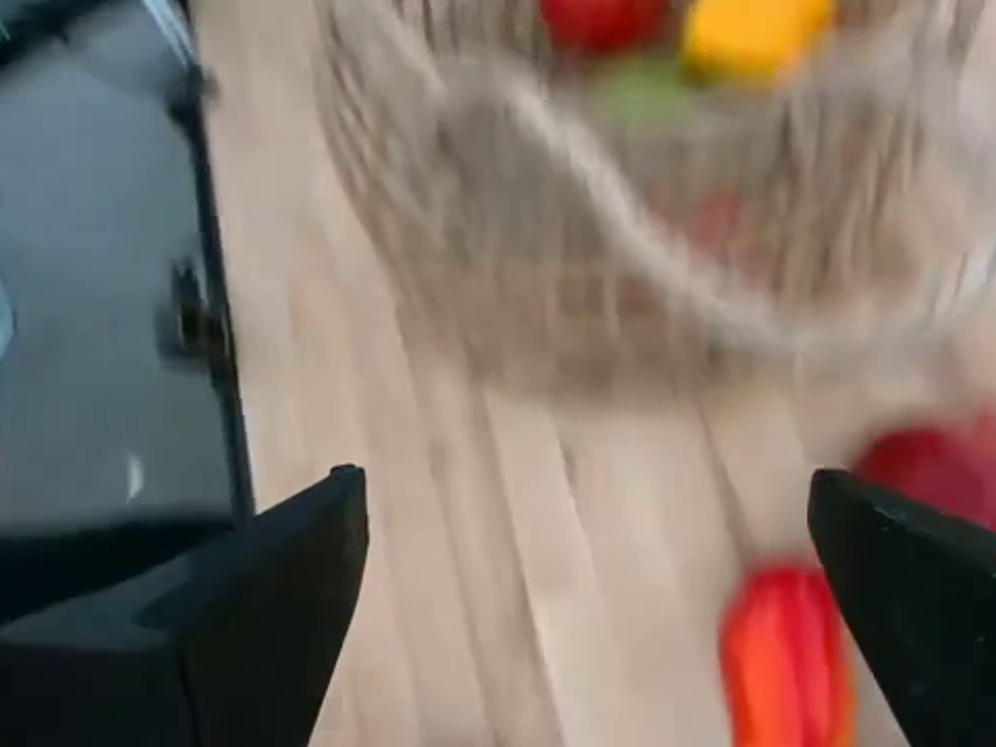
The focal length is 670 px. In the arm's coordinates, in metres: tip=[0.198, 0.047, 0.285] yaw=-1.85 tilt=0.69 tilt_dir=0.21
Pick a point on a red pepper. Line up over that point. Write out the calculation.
Red pepper: pixel (787, 677)
Spot straight below the gripper: (743, 526)
Error right in the picture ≈ 0.020 m
Error up in the picture ≈ -0.070 m
Picture right, in the arm's axes = (cos(yaw), sin(yaw)) = (cos(-1.85), sin(-1.85)) = (-0.276, -0.961)
Picture up, in the arm's axes = (-sin(yaw), cos(yaw)) = (0.961, -0.276)
Move = error right · picture right + error up · picture up = 0.020 · (-0.276, -0.961) + (-0.070) · (0.961, -0.276) = (-0.073, 0.000) m
New position = tip + move = (0.198, 0.047) + (-0.073, 0.000) = (0.125, 0.047) m
Distance to move = √((-0.073)² + 0.000²) = 0.073 m
Lined up before moving (within 0.02 m)? 0.073 ≥ 0.02, so no
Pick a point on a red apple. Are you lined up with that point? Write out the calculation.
Red apple: pixel (609, 30)
Spot straight below the gripper: (743, 526)
Error right in the picture ≈ -0.056 m
Error up in the picture ≈ 0.299 m
Picture right, in the arm's axes = (cos(yaw), sin(yaw)) = (cos(-1.85), sin(-1.85)) = (-0.276, -0.961)
Picture up, in the arm's axes = (-sin(yaw), cos(yaw)) = (0.961, -0.276)
Move = error right · picture right + error up · picture up = -0.056 · (-0.276, -0.961) + 0.299 · (0.961, -0.276) = (0.303, -0.029) m
New position = tip + move = (0.198, 0.047) + (0.303, -0.029) = (0.501, 0.018) m
Distance to move = √(0.303² + (-0.029)²) = 0.304 m
Lined up (within 0.02 m)? 0.304 ≥ 0.02, so no
